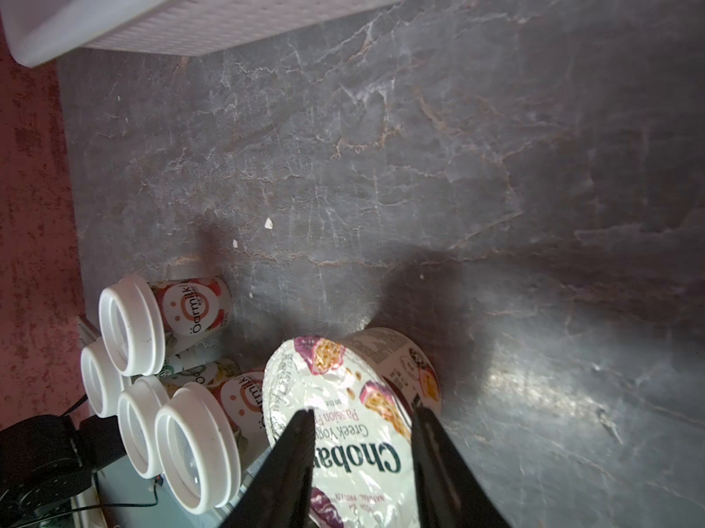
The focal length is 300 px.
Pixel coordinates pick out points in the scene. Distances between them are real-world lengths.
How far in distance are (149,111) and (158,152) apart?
0.136 feet

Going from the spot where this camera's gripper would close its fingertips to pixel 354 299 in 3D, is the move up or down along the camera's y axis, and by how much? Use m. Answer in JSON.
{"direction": "up", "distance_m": 0.028}

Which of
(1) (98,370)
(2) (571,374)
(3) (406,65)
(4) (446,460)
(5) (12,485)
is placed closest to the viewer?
(4) (446,460)

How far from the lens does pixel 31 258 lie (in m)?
0.535

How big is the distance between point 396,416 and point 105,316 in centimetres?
24.4

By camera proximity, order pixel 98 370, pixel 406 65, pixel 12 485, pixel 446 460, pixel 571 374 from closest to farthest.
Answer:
pixel 446 460 → pixel 571 374 → pixel 406 65 → pixel 98 370 → pixel 12 485

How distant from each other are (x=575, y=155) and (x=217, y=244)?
0.872 ft

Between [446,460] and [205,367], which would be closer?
[446,460]

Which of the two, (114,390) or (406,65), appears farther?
(114,390)

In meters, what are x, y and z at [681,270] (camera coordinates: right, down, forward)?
(0.117, 0.002, 0.103)

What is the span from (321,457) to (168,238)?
0.941 feet

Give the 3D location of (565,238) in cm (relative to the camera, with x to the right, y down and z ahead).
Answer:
(8.9, -1.0, 12.1)

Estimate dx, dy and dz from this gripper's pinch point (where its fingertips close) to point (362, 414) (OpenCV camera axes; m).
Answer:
(0.002, 0.009, 0.027)

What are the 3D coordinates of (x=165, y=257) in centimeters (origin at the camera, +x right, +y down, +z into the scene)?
(-21.1, -0.7, 33.9)

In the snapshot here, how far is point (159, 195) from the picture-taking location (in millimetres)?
327

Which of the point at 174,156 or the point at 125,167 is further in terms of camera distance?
the point at 125,167

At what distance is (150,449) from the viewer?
0.693ft

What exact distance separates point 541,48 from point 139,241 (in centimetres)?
42.9

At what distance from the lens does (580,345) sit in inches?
4.88

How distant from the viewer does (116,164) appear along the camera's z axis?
385 millimetres

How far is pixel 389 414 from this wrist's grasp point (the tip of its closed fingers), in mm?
23

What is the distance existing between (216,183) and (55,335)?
23.21 inches

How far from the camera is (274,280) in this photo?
23.4 centimetres

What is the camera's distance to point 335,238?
7.59 inches

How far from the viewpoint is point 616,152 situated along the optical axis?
0.108 meters

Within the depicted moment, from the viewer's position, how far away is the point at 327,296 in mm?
204

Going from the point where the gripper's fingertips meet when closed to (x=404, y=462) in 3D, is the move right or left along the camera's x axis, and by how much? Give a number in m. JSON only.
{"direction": "right", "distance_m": 0.018}
